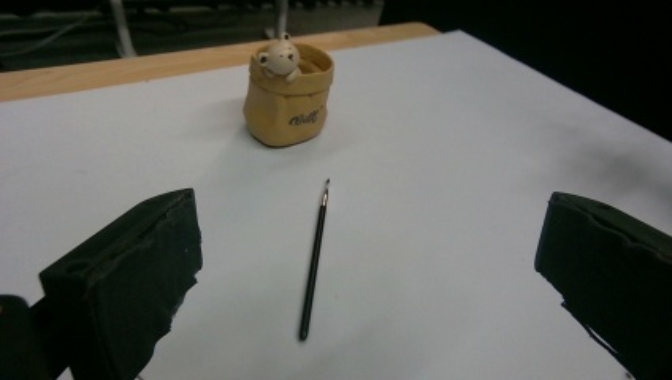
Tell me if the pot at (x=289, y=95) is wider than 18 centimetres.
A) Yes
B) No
B)
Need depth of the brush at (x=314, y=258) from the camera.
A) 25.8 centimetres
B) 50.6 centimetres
A)
